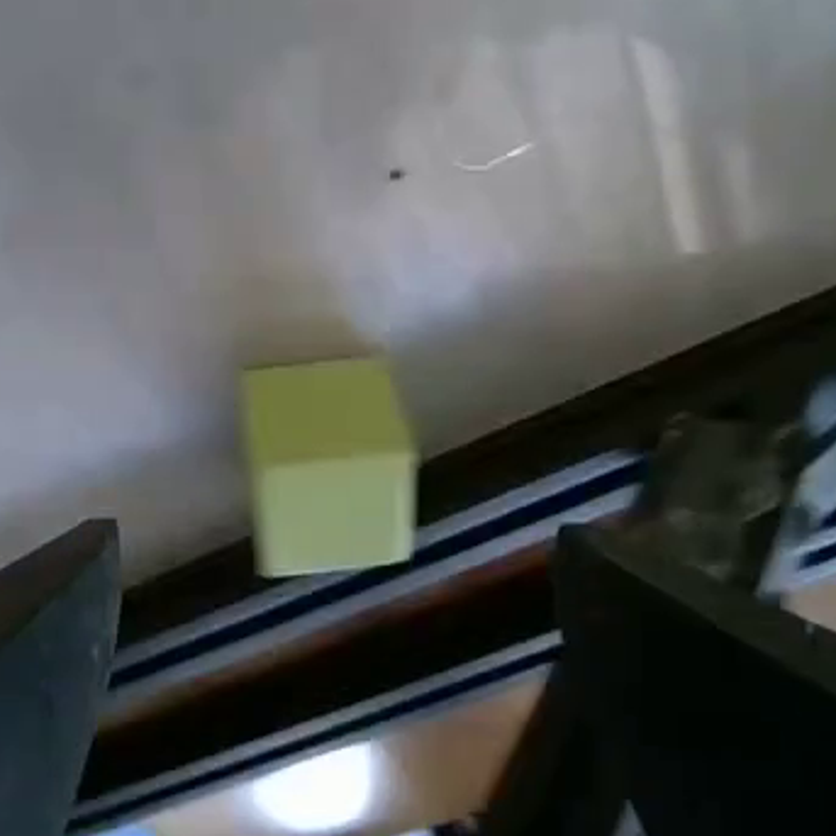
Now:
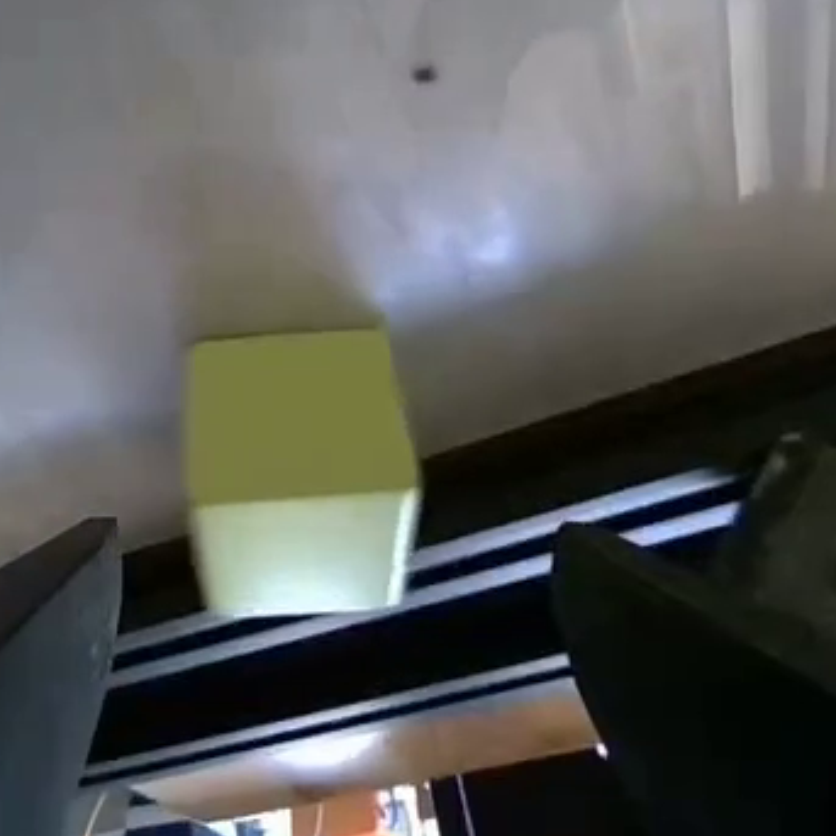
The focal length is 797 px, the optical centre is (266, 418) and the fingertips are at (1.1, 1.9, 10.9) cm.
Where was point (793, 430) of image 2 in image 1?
[680, 411]
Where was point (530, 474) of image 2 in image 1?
[500, 458]
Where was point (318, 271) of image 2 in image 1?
[333, 314]
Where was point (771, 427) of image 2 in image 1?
[665, 414]
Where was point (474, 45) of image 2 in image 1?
[430, 153]
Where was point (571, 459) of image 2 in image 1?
[530, 450]
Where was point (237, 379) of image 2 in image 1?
[279, 390]
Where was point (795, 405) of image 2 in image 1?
[682, 399]
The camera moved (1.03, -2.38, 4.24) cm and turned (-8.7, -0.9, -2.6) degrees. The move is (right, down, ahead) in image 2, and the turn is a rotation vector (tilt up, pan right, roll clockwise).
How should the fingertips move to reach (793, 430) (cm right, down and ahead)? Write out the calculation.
Same point in image 1: (680, 411)
Lens distortion: small
Corrected for the turn = (680, 411) rotated by (8.7, 0.9, 2.6) degrees = (703, 308)
Parallax in y = 308 - 430 = -122 px
Pixels from centre = 308 - 418 = -110 px
Depth = (focal length * move down - pixels from centre * move ahead) / parallax = (797 * (-2.38) - (-110) * 4.24) / (-122) = (-1896.86 - (-466.4)) / (-122) = -1430.46 / (-122) = 11.7 cm
Right of the camera = (x - centre x) * depth / focal length = (793 - 266) * 11.7 / 797 = 7.7 cm
Down from the camera = (y - centre y) * depth / focal length = (430 - 418) * 11.7 / 797 = 0.2 cm
From the fingertips = (right, down, depth) - fingertips = (7.7, 0.2, 11.7) - (1.1, 1.9, 10.9) = (6.6, -1.7, 0.8) cm
Between the fingers? no
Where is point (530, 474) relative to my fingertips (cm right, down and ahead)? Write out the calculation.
Same point in image 1: (500, 458)
Lens distortion: small
Corrected for the turn = (500, 458) rotated by (8.7, 0.9, 2.6) degrees = (515, 348)
Parallax in y = 348 - 474 = -126 px
Pixels from centre = 348 - 418 = -70 px
Depth = (focal length * move down - pixels from centre * move ahead) / parallax = (797 * (-2.38) - (-70) * 4.24) / (-126) = (-1896.86 - (-296.8)) / (-126) = -1600.06 / (-126) = 12.7 cm
Right of the camera = (x - centre x) * depth / focal length = (530 - 266) * 12.7 / 797 = 4.2 cm
Down from the camera = (y - centre y) * depth / focal length = (474 - 418) * 12.7 / 797 = 0.9 cm
From the fingertips = (right, down, depth) - fingertips = (4.2, 0.9, 12.7) - (1.1, 1.9, 10.9) = (3.1, -1.0, 1.8) cm
Between the fingers? no
